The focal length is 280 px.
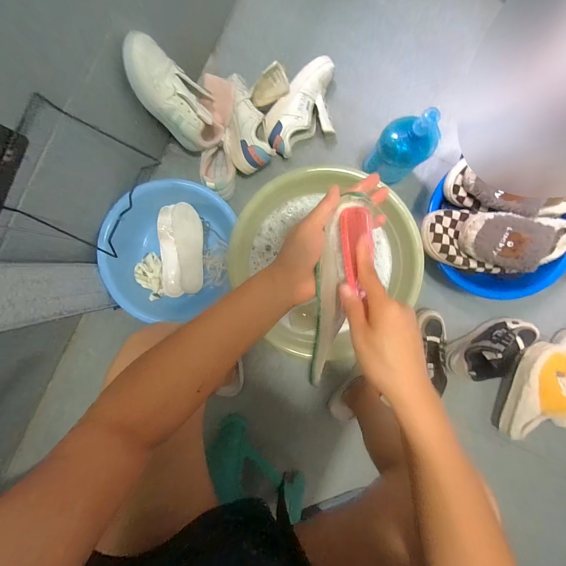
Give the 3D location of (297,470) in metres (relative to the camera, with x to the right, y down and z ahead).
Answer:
(0.036, 0.477, 0.711)

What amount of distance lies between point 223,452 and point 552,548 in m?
1.123

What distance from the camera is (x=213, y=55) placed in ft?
2.361

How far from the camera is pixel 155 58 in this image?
50.0 centimetres

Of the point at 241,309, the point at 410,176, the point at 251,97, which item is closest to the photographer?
the point at 241,309

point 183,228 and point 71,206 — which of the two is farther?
point 183,228

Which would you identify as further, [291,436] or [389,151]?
[291,436]

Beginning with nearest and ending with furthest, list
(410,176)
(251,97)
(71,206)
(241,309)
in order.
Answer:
(241,309) → (71,206) → (251,97) → (410,176)

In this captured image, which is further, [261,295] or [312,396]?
[312,396]

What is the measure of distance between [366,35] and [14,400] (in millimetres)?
1218

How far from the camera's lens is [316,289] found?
30.0 cm

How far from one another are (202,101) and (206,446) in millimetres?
796

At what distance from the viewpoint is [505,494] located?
3.235 ft

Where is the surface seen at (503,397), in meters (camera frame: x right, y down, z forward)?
(0.551, 0.285, 0.698)

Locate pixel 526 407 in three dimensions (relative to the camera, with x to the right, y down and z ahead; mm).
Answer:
(575, 294, 659)

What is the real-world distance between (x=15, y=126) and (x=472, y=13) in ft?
3.435

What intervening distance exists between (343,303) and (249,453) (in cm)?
58.5

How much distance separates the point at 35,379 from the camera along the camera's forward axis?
658 mm

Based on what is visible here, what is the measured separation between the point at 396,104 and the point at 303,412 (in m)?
0.841

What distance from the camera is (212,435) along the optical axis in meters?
0.684

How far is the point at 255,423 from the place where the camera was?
0.716 metres

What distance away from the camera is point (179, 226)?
70.8cm

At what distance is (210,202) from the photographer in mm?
674
